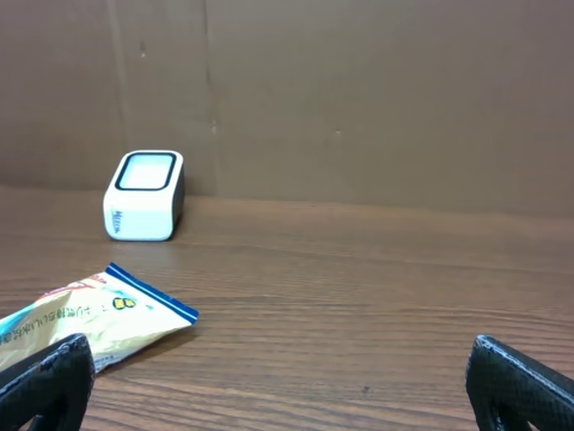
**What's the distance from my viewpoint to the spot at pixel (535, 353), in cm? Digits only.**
34.7

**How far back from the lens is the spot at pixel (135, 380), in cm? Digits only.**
30.8

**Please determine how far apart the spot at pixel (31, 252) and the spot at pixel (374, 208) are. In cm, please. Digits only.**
48.4

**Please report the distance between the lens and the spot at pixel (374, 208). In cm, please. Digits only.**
61.7

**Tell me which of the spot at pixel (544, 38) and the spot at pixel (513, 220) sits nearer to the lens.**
spot at pixel (544, 38)

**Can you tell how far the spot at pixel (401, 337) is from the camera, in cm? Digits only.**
36.2

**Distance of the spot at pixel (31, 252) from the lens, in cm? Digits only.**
47.9

